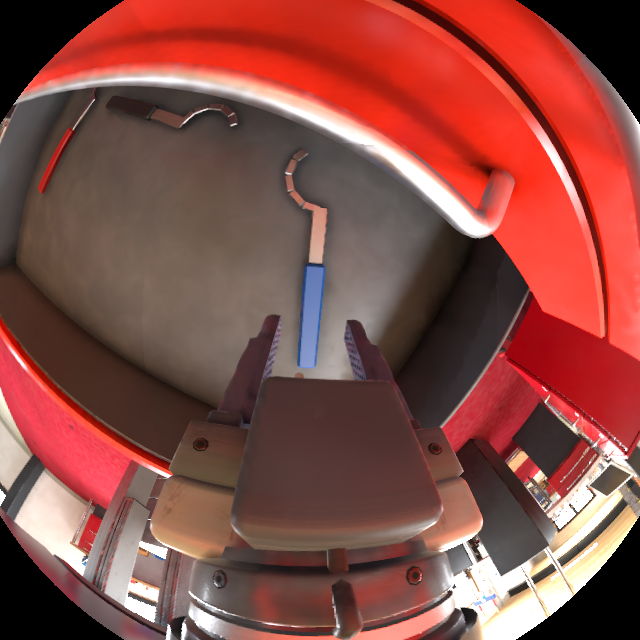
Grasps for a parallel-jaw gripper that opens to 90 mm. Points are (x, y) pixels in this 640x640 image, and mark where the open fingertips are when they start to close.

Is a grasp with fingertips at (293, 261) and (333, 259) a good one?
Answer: Yes

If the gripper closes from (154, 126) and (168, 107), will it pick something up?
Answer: Yes

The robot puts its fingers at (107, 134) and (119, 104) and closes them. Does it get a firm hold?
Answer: No

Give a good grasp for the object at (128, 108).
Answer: [[148, 129], [166, 101]]

